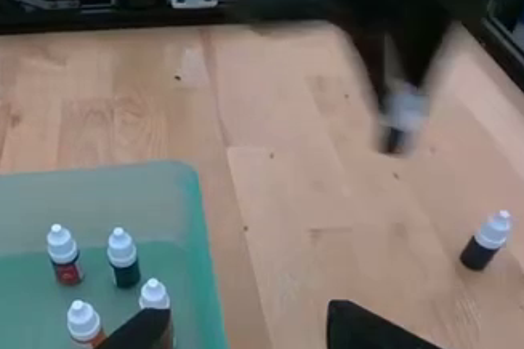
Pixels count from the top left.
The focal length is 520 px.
Which sideways direction is away from the bottle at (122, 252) for the gripper, left or right?
(A) left
(B) right
B

The white cap at (82, 317) stays where it is. Does the bottle need to move up or down in the image to get there?
(A) up
(B) down
B

Say the gripper slides left. Does it end up farther from the white cap at (82, 317)?
(A) No
(B) Yes
A

